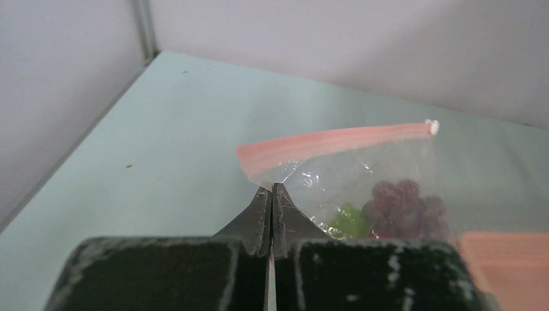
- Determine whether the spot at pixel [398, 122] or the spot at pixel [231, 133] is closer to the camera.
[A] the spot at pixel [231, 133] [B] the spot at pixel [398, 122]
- A
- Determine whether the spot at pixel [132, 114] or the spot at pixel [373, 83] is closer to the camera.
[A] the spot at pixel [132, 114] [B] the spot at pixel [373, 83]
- A
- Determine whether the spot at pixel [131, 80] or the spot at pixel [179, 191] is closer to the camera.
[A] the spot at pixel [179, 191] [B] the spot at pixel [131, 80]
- A
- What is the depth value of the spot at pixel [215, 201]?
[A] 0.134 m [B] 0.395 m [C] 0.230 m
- B
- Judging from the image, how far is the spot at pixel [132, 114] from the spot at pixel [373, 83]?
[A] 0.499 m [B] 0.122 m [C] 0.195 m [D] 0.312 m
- A
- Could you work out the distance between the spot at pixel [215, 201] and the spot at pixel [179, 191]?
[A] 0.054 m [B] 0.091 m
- A
